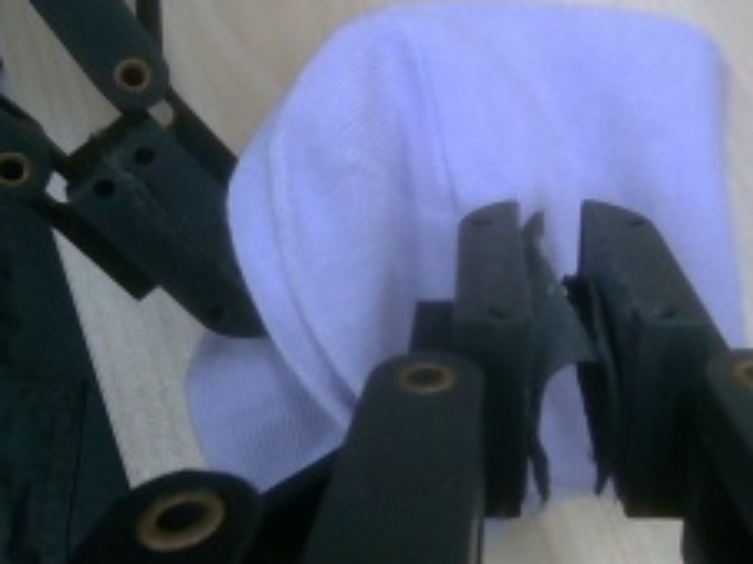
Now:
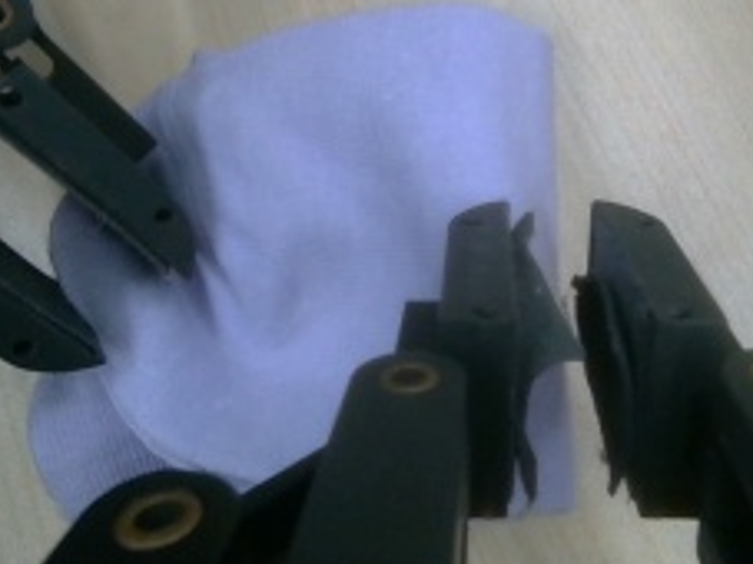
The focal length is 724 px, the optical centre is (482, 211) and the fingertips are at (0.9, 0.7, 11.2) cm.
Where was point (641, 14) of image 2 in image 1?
out of view
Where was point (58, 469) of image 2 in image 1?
[208, 422]
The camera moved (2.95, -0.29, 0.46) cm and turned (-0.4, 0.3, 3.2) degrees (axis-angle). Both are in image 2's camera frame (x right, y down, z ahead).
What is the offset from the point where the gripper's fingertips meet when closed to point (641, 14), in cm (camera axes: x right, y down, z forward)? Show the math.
Match in image 1: out of view, so can't triangulate
Depth ≈ 15.4 cm
Right of the camera = (x - centre x) × depth / focal length = (641 - 482) × 15.4 / 724 = 3.4 cm
Down from the camera = (y - centre y) × depth / focal length = (14 - 211) × 15.4 / 724 = -4.2 cm
Offset = (right, down, depth) - fingertips = (3.4, -4.2, 15.4) - (0.9, 0.7, 11.2) = (2.5, -4.9, 4.2) cm
Between the fingers? no
